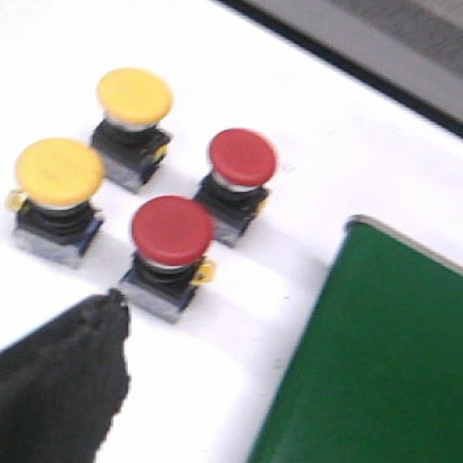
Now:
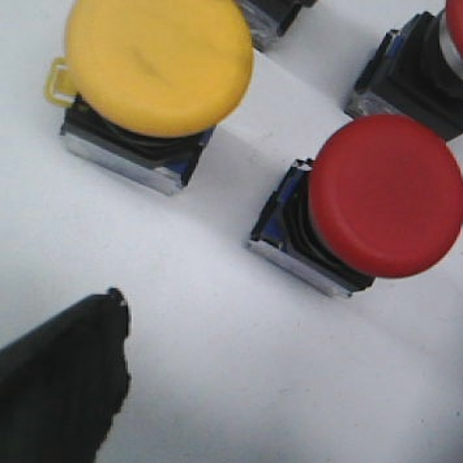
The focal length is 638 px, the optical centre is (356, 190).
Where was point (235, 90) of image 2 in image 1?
[93, 185]
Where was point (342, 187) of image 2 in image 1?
[144, 224]
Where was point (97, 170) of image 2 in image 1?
[33, 258]
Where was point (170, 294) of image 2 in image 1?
hidden
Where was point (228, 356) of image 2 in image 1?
hidden
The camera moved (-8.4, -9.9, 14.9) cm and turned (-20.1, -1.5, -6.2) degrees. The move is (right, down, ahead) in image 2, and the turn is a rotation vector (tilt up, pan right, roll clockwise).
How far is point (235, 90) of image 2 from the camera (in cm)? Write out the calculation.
Same point in image 1: (93, 185)
Lens distortion: small
Corrected for the turn = (93, 185) rotated by (20.1, 1.5, 6.2) degrees = (108, -78)
Shift in y = -78 − 90 = -168 px
Pixels from centre = -78 − 190 = -268 px
Depth = (focal length × move down − pixels from centre × move ahead) / shift = (638 × (-9.9) − (-268) × 14.9) / (-168) = (-6316.2 − (-3993.2)) / (-168) = -2323 / (-168) = 13.8 cm
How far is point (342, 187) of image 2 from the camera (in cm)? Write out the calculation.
Same point in image 1: (144, 224)
Lens distortion: small
Corrected for the turn = (144, 224) rotated by (20.1, 1.5, 6.2) degrees = (162, -28)
Shift in y = -28 − 187 = -215 px
Pixels from centre = -28 − 190 = -218 px
Depth = (focal length × move down − pixels from centre × move ahead) / shift = (638 × (-9.9) − (-218) × 14.9) / (-215) = (-6316.2 − (-3248.2)) / (-215) = -3068 / (-215) = 14.3 cm
